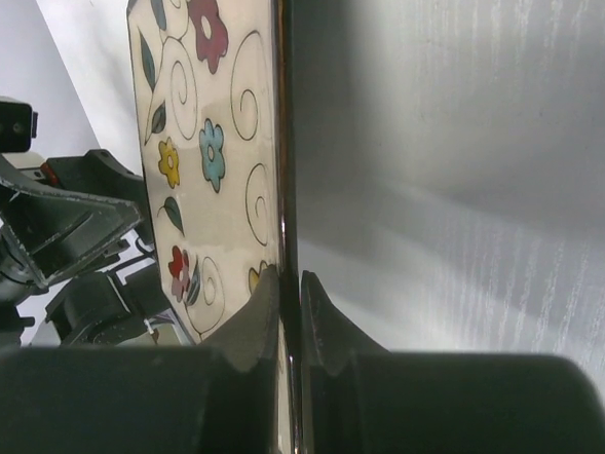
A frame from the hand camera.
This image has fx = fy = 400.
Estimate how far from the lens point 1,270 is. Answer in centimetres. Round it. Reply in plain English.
The distance from the camera to point 1,270 is 33 cm.
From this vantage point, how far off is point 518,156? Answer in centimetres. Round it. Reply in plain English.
Seen from the camera, point 518,156 lies at a depth of 10 cm.
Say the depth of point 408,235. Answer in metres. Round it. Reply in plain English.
The estimated depth of point 408,235 from the camera is 0.15 m.
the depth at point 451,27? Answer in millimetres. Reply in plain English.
Point 451,27 has a depth from the camera of 100 mm.
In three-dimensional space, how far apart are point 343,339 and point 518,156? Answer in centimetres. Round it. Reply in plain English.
Between point 343,339 and point 518,156, the distance is 6 cm.
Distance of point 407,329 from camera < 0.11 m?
no
